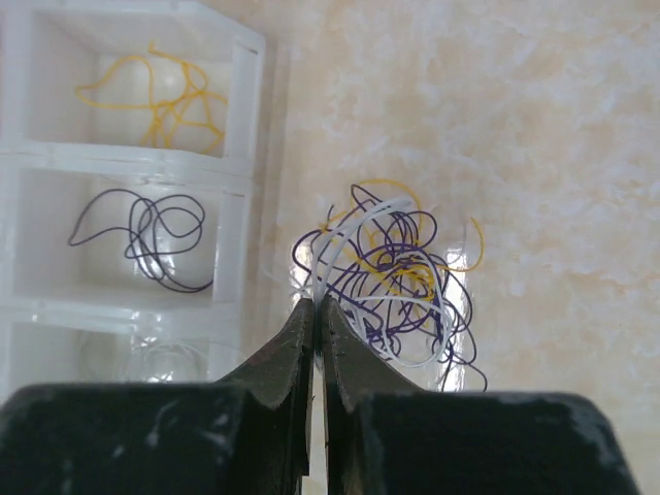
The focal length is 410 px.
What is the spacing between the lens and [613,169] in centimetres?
34.5

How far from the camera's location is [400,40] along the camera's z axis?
1.174 feet

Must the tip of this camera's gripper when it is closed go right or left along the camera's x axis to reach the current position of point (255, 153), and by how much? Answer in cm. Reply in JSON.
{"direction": "left", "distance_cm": 6.0}

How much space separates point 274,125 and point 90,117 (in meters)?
0.175

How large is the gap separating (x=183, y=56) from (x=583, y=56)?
35.0 cm

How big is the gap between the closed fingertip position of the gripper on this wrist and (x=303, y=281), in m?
0.224

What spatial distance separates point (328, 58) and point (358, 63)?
28 mm

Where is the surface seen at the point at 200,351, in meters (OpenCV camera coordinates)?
(-0.122, 0.094, 0.380)

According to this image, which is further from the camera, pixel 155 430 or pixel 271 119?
pixel 271 119

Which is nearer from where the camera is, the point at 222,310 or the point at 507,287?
the point at 222,310

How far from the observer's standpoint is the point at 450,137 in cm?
35.6

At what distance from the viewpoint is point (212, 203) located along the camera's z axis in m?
0.373

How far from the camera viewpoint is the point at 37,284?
337 mm

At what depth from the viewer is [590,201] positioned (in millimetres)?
348

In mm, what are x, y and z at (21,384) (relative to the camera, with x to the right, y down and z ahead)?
(-254, 110, 329)

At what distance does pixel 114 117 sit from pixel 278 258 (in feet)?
0.674

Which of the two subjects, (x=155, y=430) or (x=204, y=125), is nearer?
(x=155, y=430)

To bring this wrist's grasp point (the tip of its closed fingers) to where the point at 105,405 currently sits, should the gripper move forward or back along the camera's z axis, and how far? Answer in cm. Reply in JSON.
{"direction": "back", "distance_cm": 11.7}

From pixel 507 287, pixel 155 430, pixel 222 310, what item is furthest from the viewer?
pixel 507 287

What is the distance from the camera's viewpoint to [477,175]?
1.166ft

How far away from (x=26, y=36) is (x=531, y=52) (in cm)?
41.1

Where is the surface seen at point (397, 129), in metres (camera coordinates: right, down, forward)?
(0.060, -0.109, 0.360)

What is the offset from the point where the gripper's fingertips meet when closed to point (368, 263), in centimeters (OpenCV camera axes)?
(3.9, -0.9, 21.7)

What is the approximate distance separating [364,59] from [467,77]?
0.304ft

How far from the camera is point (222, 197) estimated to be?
1.081 feet

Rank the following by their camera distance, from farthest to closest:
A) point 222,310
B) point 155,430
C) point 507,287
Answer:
point 507,287 → point 222,310 → point 155,430

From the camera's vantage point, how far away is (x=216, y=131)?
0.371 metres
